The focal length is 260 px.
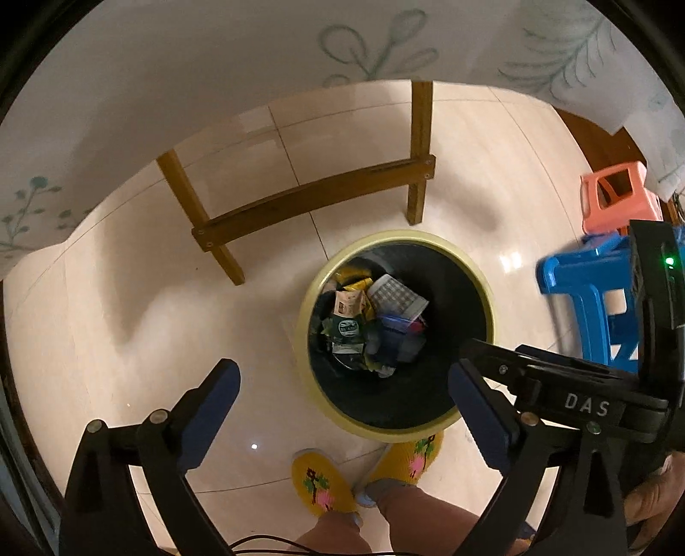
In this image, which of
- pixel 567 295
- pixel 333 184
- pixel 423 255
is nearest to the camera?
pixel 423 255

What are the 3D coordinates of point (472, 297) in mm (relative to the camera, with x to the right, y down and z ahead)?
(167, 11, 308)

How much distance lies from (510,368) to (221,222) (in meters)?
0.385

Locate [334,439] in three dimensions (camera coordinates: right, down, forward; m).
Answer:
(-0.015, 0.313, 0.488)

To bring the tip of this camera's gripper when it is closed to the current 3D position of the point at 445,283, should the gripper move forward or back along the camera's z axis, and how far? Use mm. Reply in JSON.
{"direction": "forward", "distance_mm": 218}

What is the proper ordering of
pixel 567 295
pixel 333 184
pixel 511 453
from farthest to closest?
pixel 567 295
pixel 333 184
pixel 511 453

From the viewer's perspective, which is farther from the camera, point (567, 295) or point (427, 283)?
point (567, 295)

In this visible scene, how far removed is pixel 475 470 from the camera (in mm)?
496

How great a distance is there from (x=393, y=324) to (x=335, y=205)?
0.281m

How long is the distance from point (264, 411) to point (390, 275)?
0.366 m

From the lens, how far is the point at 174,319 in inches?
19.17

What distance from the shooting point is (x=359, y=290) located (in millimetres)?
435

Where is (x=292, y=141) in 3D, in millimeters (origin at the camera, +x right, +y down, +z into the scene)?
(-117, -354, 554)

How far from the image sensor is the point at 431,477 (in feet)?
1.599

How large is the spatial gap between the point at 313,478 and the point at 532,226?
0.829m

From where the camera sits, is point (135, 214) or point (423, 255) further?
point (135, 214)

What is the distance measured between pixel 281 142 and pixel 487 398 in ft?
2.120

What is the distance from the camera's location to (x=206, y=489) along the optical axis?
0.441m

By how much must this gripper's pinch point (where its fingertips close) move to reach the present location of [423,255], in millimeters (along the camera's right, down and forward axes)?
(106, -79, 197)

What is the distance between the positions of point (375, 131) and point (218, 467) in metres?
0.893

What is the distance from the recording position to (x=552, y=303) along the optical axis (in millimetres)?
561

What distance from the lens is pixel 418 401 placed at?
0.340 meters

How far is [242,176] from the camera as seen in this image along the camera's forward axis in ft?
1.757

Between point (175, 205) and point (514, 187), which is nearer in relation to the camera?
point (175, 205)

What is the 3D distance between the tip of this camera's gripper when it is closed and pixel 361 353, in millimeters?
316

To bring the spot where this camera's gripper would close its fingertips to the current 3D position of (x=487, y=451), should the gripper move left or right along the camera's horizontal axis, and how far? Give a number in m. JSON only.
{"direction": "right", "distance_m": 0.051}

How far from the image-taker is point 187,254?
19.86 inches
